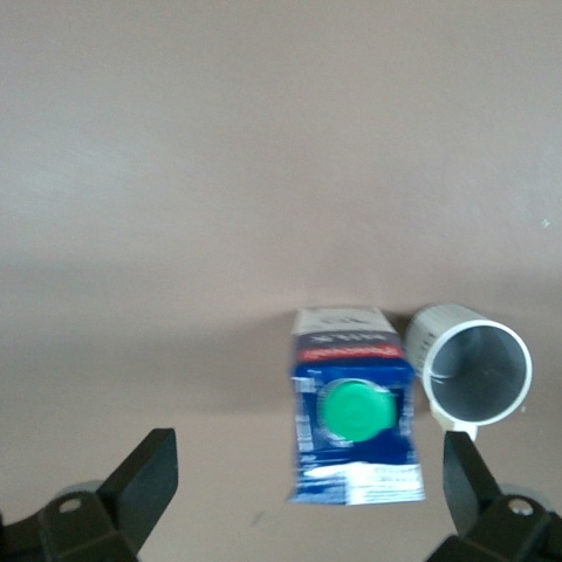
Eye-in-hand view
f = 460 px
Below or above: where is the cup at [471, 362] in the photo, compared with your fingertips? Above
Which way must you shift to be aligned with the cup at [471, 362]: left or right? Right
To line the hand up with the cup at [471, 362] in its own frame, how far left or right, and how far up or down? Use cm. Right by 13.6 cm, down by 3.3 cm
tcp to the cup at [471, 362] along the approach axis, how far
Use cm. 26.4 cm
